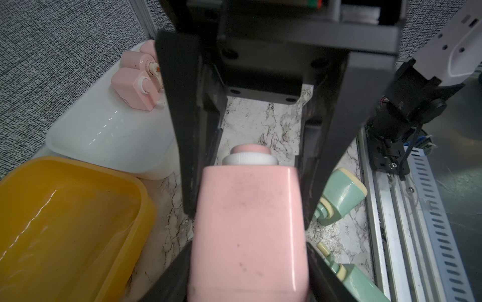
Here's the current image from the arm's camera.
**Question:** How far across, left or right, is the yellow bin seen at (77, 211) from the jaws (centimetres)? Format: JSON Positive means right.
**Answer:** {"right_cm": -30.1}

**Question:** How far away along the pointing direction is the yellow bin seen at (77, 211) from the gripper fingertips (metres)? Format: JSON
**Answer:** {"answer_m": 0.162}

